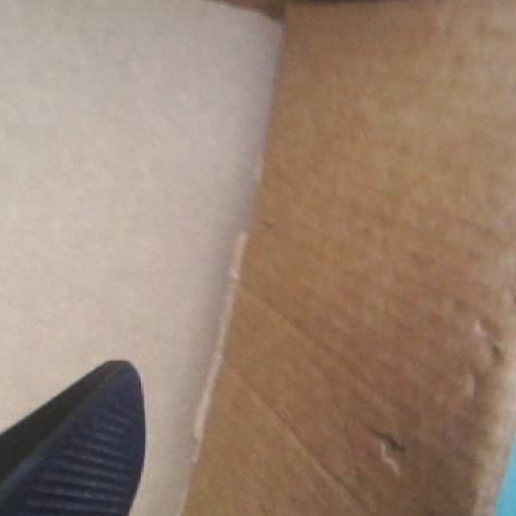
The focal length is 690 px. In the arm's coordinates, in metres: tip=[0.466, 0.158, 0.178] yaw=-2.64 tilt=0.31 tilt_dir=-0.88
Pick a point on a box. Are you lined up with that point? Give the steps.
Box: pixel (450, 52)
Spot straight below the gripper: (362, 401)
Error right in the picture ≈ 0.014 m
Error up in the picture ≈ 0.064 m
Picture right, in the arm's axes = (cos(yaw), sin(yaw)) = (cos(-2.64), sin(-2.64)) = (-0.877, -0.481)
Picture up, in the arm's axes = (-sin(yaw), cos(yaw)) = (0.481, -0.877)
Move = error right · picture right + error up · picture up = 0.014 · (-0.877, -0.481) + 0.064 · (0.481, -0.877) = (0.019, -0.063) m
Goal = tip + move = (0.466, 0.158) + (0.019, -0.063) = (0.485, 0.095) m
Length of the move = √(0.019² + (-0.063)²) = 0.066 m
Lined up (within 0.02 m)? 0.066 ≥ 0.02, so no
